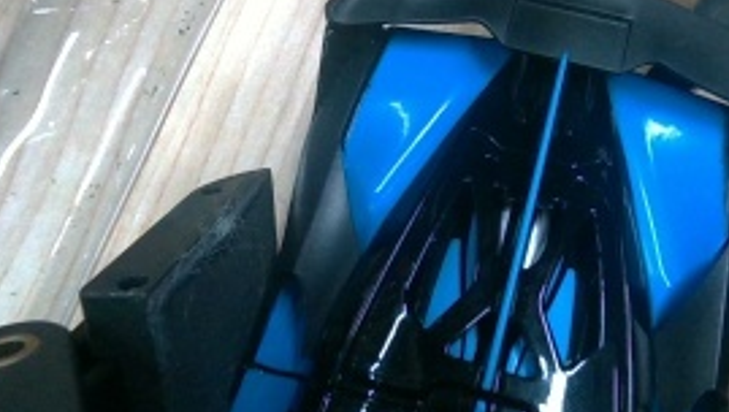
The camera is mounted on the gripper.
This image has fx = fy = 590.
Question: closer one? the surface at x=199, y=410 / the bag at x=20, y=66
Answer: The surface at x=199, y=410, by the look of it.

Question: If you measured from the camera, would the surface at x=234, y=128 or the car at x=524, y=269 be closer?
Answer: The car at x=524, y=269.

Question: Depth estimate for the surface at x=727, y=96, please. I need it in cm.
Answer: 6.8 cm.

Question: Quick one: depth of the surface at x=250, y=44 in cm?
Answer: Close to 12.9 cm.

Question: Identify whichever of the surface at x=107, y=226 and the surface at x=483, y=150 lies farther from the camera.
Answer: My answer is the surface at x=107, y=226.

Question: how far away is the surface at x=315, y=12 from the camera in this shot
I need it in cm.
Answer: Around 13.0 cm.

